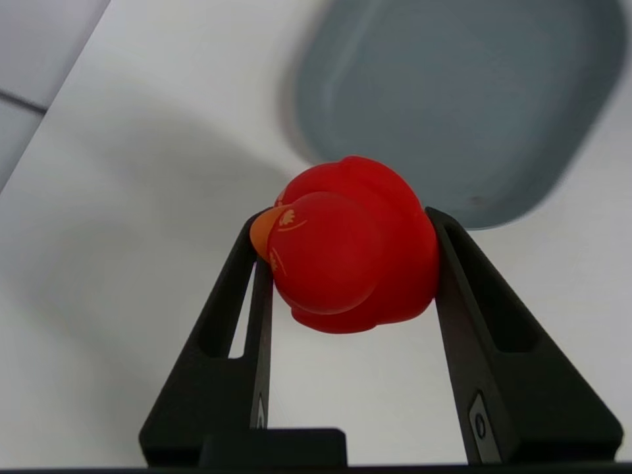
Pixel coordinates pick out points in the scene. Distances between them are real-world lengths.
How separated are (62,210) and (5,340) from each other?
95 mm

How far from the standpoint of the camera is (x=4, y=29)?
235mm

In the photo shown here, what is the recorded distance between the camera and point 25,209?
0.921ft

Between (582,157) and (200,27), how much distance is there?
0.225m

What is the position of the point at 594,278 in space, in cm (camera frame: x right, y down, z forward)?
(13.5, 2.0, 20.1)

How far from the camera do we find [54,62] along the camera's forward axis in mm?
269

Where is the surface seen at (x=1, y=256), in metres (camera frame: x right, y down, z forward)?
(-0.210, 0.013, 0.283)

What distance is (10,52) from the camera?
244 mm

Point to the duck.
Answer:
[351,246]

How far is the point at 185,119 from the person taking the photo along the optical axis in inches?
10.12

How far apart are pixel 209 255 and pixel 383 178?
166 mm

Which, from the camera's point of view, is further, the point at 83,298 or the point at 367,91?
the point at 83,298

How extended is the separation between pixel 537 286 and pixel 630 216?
0.177 ft

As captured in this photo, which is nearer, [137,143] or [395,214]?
[395,214]

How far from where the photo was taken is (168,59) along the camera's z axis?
0.262m

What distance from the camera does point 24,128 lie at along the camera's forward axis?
0.278m

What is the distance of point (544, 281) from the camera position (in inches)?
8.13

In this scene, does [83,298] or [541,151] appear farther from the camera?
[83,298]
